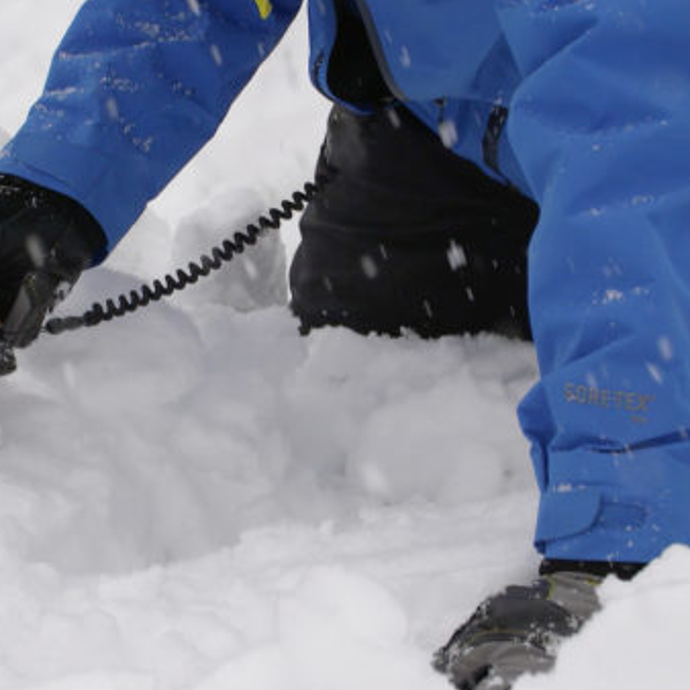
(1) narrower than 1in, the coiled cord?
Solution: yes
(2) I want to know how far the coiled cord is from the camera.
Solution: 49.7in
